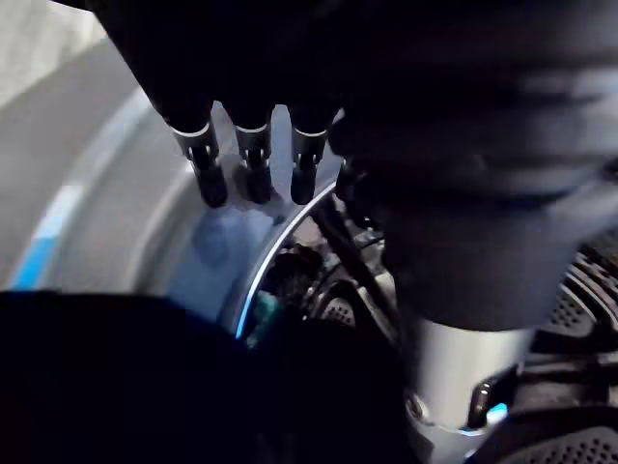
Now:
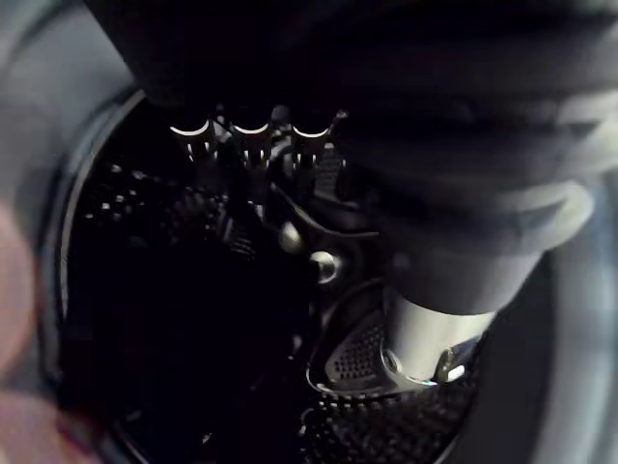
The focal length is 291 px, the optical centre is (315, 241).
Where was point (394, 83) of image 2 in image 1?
on the gripper
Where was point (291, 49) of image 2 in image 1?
on the gripper
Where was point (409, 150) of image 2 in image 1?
on the gripper
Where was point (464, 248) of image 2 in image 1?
on the gripper
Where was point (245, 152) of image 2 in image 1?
on the gripper
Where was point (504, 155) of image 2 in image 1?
on the gripper
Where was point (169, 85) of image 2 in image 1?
on the gripper
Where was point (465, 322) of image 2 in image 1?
on the gripper
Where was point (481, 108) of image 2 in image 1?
on the gripper
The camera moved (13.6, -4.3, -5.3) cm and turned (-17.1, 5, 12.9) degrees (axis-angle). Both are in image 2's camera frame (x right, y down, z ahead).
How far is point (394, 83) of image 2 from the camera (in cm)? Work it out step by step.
Same point in image 1: it moves with the camera, so can't triangulate
Depth by eye ≈ 6.5 cm
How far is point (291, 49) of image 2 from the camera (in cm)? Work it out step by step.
Same point in image 1: it moves with the camera, so can't triangulate
Depth by eye ≈ 7.3 cm
